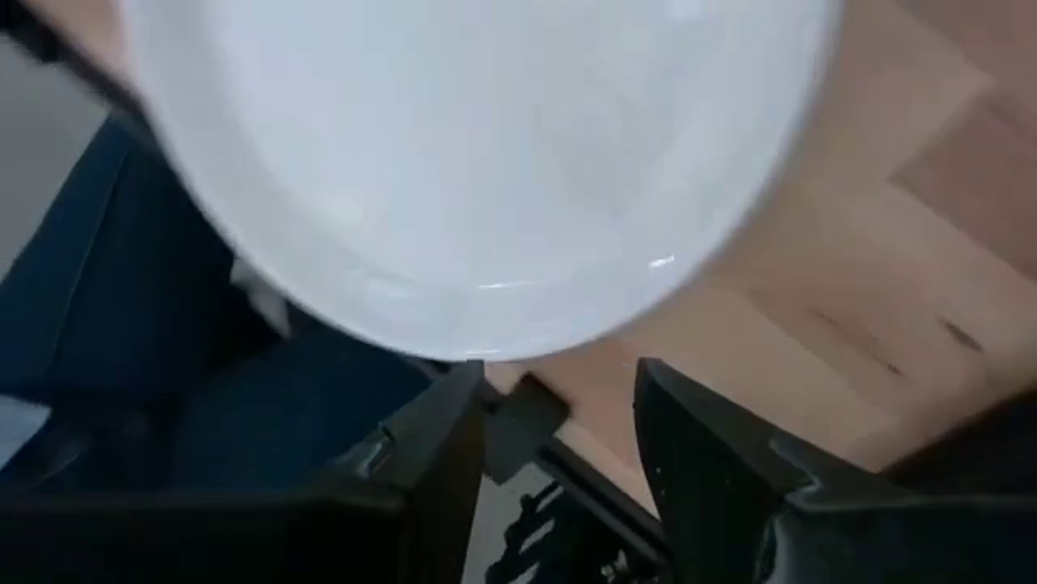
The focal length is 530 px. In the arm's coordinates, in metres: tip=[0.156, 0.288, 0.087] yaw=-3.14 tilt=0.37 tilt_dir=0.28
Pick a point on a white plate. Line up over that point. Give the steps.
White plate: at (477, 164)
Spot straight below the gripper: (628, 250)
Offset right in the picture ≈ -0.056 m
Offset up in the picture ≈ 0.022 m
Picture right, in the arm's axes = (cos(yaw), sin(yaw)) = (cos(-3.14), sin(-3.14)) = (-1.000, -0.002)
Picture up, in the arm's axes = (-sin(yaw), cos(yaw)) = (0.002, -1.000)
Move = offset right × picture right + offset up × picture up = -0.056 × (-1.000, -0.002) + 0.022 × (0.002, -1.000) = (0.056, -0.022) m
Target = tip + move = (0.156, 0.288) + (0.056, -0.022) = (0.212, 0.266) m
Distance to move = √(0.056² + (-0.022)²) = 0.060 m
Lined up to begin with (within 0.02 m)? 0.060 ≥ 0.02, so no
